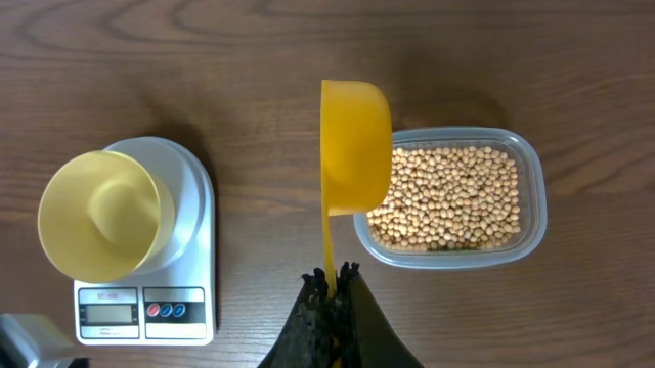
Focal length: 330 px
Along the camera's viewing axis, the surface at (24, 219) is 39.1 cm out.
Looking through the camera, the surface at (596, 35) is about 36.3 cm away.
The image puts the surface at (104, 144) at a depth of 39.4 cm.
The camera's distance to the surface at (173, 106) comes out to 39.2 cm.
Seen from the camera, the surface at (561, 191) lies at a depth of 34.6 cm.
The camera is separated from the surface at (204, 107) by 38.8 cm.
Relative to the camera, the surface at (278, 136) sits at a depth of 37.7 cm.
